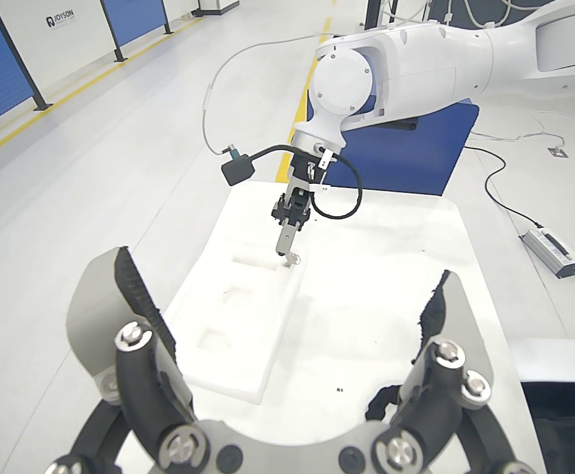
Q1. Say the depth of the spot at pixel (131, 160). Give it in centimeters. Round it.
A1. ~208cm

Q2. i need the depth for the spot at pixel (57, 165)
Give it in centimeters. Round it.
A2. ~208cm

Q3. what depth is the spot at pixel (479, 184) at
Give it in centimeters. Round it.
A3. ~185cm

Q4. Compute the depth of the spot at pixel (479, 71) in camera coordinates. Give it in centimeters. Round it.
A4. ~36cm

Q5. I'm wondering how far the spot at pixel (57, 165) is from the spot at pixel (508, 207). Give it in centimeters. Round it.
A5. ~304cm

Q6. What's the depth to the spot at pixel (100, 17), in centimeters? Round it.
A6. ~336cm

Q7. Between the spot at pixel (100, 17) and the spot at pixel (220, 369), how far is it, in centimeters? Round it.
A7. ~454cm

